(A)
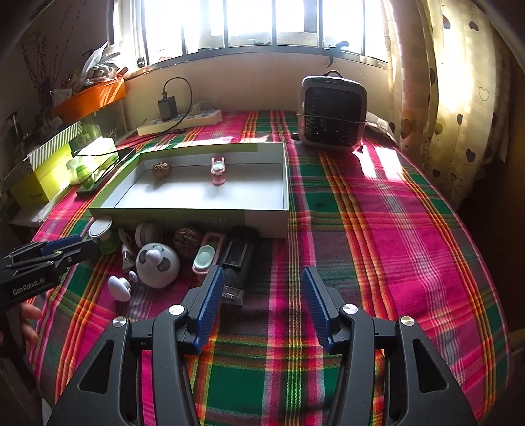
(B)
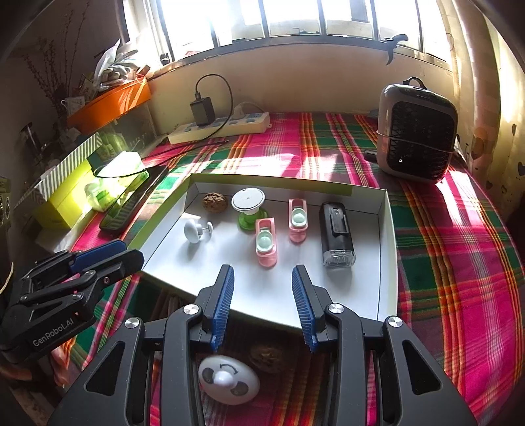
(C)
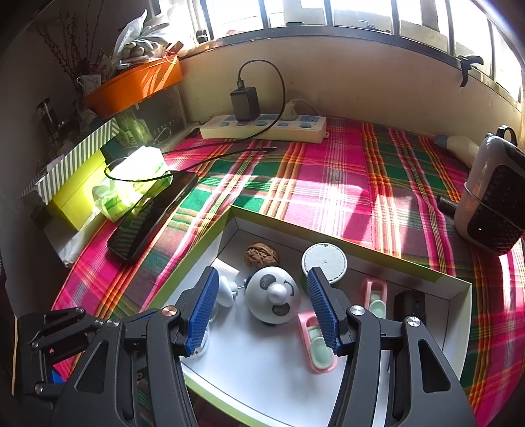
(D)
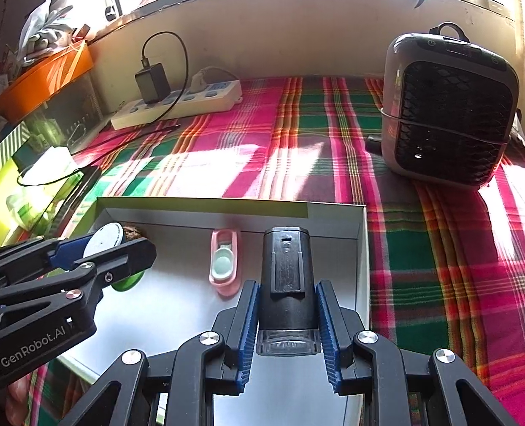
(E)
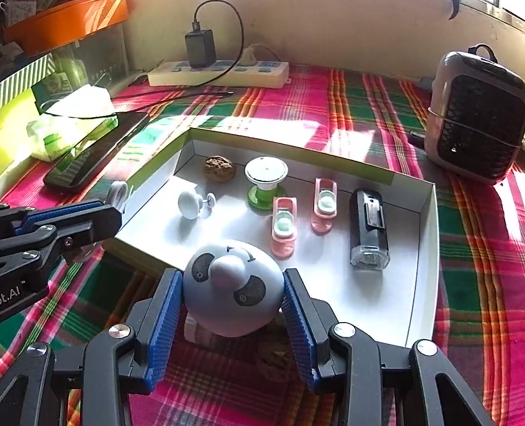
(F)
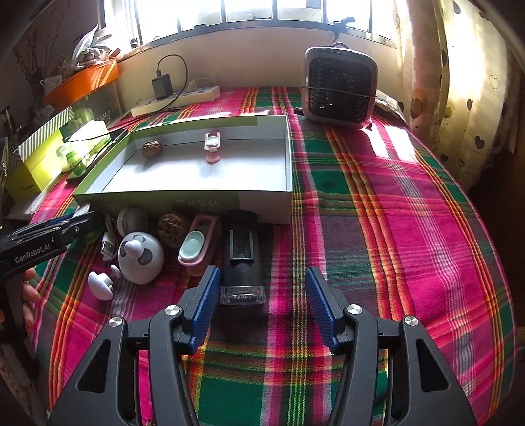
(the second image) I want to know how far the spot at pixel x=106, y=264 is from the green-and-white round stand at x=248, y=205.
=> around 0.137 m
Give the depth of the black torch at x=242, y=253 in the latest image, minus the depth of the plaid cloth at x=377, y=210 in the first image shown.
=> -0.092 m
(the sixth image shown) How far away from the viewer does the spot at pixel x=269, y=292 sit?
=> around 0.127 m
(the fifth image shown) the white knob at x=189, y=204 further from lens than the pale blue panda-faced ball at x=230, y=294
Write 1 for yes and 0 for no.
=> 1
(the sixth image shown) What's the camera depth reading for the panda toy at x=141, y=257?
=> around 0.125 m
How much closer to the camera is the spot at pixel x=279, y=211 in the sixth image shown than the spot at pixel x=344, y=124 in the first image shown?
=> 0.136 m
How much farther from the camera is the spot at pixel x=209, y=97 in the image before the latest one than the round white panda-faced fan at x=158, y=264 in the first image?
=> 0.259 m
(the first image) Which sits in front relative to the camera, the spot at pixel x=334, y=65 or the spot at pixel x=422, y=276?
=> the spot at pixel x=422, y=276
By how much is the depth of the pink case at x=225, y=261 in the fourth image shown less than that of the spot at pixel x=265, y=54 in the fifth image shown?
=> 0.334 m
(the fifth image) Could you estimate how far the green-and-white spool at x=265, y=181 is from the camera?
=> around 0.217 m
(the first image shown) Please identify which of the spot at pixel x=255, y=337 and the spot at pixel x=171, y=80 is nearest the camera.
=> the spot at pixel x=255, y=337
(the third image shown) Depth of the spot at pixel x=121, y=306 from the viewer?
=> around 0.169 m
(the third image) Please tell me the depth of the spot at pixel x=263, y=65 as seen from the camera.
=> around 0.350 m
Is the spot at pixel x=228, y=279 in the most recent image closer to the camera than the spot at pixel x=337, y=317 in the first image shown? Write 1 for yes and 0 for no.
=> 0
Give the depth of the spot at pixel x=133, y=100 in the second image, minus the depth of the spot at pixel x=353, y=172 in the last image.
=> 0.175 m
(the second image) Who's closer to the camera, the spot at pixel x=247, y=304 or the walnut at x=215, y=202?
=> the spot at pixel x=247, y=304
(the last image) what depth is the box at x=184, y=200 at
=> around 0.147 m
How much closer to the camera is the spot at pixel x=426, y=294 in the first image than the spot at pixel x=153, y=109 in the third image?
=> 0.245 m
